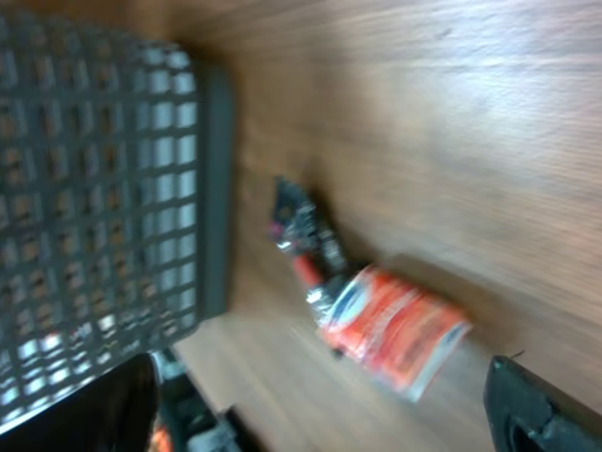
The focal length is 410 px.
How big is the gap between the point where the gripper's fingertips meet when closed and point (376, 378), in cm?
23.3

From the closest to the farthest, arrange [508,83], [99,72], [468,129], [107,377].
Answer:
[107,377] < [508,83] < [468,129] < [99,72]

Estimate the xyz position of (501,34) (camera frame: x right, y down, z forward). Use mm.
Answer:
(96, -91, 187)

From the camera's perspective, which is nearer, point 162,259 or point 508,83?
point 508,83

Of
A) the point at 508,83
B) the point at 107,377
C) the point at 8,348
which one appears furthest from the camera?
the point at 8,348

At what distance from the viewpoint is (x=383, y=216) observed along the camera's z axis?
0.894 ft

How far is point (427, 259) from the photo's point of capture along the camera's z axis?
0.811ft

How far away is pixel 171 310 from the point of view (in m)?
0.476

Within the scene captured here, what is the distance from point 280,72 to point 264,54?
3.0 cm

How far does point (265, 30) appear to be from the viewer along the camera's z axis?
13.77 inches

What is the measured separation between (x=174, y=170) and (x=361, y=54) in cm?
22.0

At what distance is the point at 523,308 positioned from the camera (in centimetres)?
20.1

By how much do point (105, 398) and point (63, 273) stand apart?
34.6 cm

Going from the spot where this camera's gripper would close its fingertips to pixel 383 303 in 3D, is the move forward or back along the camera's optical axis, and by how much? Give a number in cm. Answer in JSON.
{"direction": "forward", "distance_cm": 14.0}

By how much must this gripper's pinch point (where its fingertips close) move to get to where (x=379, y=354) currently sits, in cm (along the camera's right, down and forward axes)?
(3.9, 3.7, 13.0)

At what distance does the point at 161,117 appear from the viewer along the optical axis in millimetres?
371

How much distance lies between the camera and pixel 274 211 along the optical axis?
35.4cm

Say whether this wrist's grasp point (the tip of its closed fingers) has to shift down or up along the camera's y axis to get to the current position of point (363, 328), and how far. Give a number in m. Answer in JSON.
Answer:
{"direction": "down", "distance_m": 0.024}

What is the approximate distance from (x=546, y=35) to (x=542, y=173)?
2.38 inches

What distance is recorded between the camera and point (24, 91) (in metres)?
0.299

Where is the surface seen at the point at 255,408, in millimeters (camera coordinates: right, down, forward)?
(-56, 229, 512)

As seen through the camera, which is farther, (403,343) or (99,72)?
(99,72)

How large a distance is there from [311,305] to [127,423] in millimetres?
287

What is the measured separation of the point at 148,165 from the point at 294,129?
14.2 cm

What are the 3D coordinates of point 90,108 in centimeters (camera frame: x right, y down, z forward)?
(-16.7, -9.4, 33.1)

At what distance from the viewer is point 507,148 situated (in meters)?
0.194
